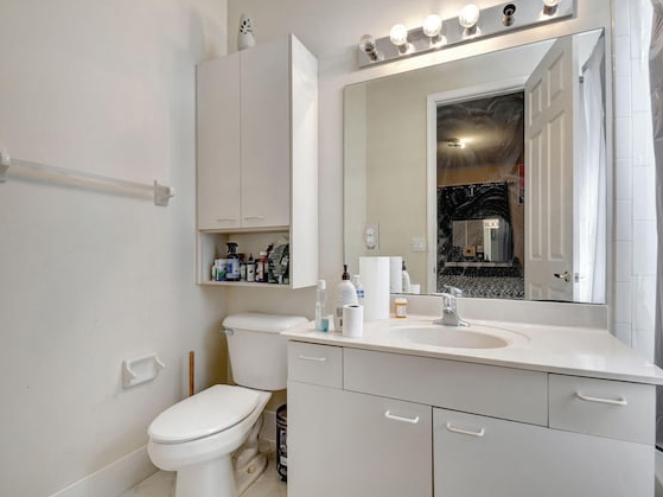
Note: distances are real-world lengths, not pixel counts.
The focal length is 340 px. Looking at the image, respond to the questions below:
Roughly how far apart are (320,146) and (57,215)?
1.17 m

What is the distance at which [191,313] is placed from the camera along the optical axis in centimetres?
189

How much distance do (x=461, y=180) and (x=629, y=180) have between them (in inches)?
23.1

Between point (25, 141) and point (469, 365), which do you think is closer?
point (469, 365)

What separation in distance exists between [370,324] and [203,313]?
104 centimetres

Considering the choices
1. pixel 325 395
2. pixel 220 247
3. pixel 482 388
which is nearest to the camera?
pixel 482 388

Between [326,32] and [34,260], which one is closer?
[34,260]

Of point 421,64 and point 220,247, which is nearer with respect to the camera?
point 421,64

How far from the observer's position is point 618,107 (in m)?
1.24

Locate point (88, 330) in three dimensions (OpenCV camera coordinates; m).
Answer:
(-1.01, 0.34, 1.46)

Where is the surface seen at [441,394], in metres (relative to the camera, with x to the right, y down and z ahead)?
(0.34, 0.44, 1.03)

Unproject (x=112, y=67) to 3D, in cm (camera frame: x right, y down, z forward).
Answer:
(-95, -79, 154)

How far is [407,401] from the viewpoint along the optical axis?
1.08 metres

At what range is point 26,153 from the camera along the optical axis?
1.29 m

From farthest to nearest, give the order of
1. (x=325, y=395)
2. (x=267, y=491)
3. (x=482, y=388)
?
(x=267, y=491)
(x=325, y=395)
(x=482, y=388)

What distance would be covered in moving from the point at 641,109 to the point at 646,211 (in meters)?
0.37

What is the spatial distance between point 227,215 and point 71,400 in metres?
1.01

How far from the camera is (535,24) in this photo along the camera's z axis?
137cm

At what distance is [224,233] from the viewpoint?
2034 mm

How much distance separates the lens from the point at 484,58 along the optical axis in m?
1.45

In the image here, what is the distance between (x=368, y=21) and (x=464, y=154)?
828 mm

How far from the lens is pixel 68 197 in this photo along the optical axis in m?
1.41

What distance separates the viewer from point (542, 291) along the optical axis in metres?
1.36
